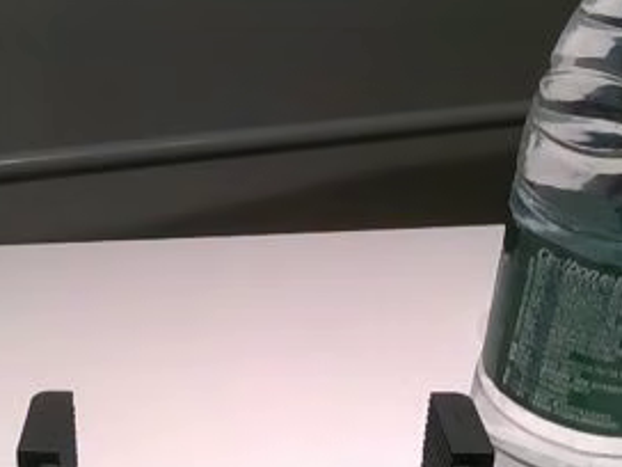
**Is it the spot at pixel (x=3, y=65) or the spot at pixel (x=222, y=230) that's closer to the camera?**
the spot at pixel (x=3, y=65)

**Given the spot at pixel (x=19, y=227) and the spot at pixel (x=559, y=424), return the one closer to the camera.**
the spot at pixel (x=559, y=424)

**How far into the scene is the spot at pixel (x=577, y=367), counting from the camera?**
0.263 meters

